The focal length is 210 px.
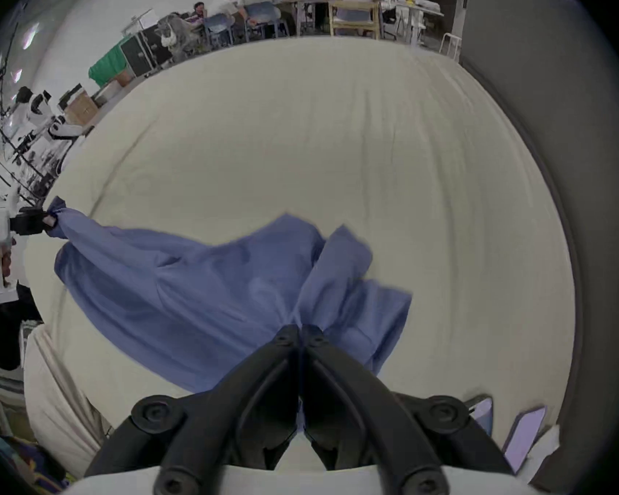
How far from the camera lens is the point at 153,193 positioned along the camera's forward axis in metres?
0.29

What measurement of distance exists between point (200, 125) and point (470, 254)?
528 millimetres

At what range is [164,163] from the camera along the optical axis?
1.040ft

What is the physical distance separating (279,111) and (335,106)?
0.354 feet

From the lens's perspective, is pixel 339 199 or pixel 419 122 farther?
pixel 419 122

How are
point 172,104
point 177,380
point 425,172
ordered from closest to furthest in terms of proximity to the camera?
point 177,380
point 425,172
point 172,104

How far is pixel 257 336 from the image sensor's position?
0.19 metres

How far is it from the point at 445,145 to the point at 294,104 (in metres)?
0.29

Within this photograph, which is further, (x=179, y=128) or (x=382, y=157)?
(x=179, y=128)

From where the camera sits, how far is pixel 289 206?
248 mm

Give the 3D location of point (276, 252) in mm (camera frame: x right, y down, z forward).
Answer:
(-36, 5, 224)

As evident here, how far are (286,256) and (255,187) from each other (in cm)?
11.2

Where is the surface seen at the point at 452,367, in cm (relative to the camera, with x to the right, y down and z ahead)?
(15.0, 12.5, 16.0)

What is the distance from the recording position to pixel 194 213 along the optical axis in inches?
10.16

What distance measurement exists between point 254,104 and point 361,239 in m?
0.37

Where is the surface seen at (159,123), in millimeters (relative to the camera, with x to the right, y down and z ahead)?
(-406, -339, 399)

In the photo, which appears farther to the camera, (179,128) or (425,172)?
(179,128)

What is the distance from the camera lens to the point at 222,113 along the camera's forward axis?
36.2 cm

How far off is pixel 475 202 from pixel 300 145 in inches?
10.83

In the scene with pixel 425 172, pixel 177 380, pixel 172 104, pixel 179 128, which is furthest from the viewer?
pixel 172 104

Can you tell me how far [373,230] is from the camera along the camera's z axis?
0.23 m

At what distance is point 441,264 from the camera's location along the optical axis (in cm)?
20.5

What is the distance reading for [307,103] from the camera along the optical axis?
344 mm
